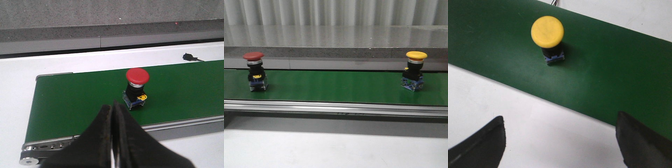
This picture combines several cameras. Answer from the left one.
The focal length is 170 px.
### Distance to the green belt at x=81, y=101 exceeds distance to the red button at x=136, y=88 by how much? Round it.
5 centimetres.

### Compute the norm of the vector from the red button at x=136, y=88 to pixel x=63, y=130. Round it.
14 centimetres.

### Please verify whether the lens is less than 60 centimetres from pixel x=30, y=157.
Yes.

### Find the depth of pixel x=63, y=130. Round it.
29 centimetres.

### How far would I have to move to get from pixel x=84, y=43 to the green belt at x=81, y=101 in a straight line? Round it.
26 centimetres.

### For pixel x=82, y=123 and pixel x=84, y=43, which is farther from the camera?
Pixel x=84, y=43.

### Does the camera see pixel x=36, y=56 at a greater distance than pixel x=114, y=86?
Yes.

